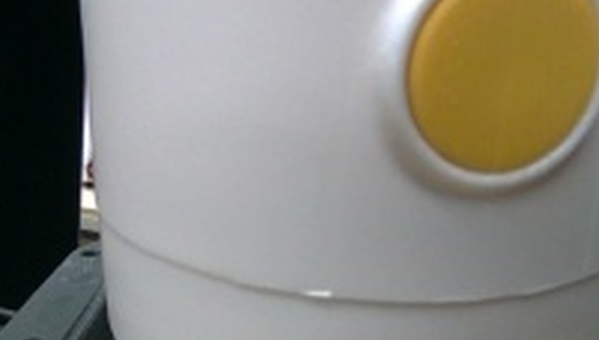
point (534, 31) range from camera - 0.051 m
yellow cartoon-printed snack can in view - No
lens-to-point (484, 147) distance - 0.053 m
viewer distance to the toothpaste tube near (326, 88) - Not visible
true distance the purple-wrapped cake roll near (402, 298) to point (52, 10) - Not in the image
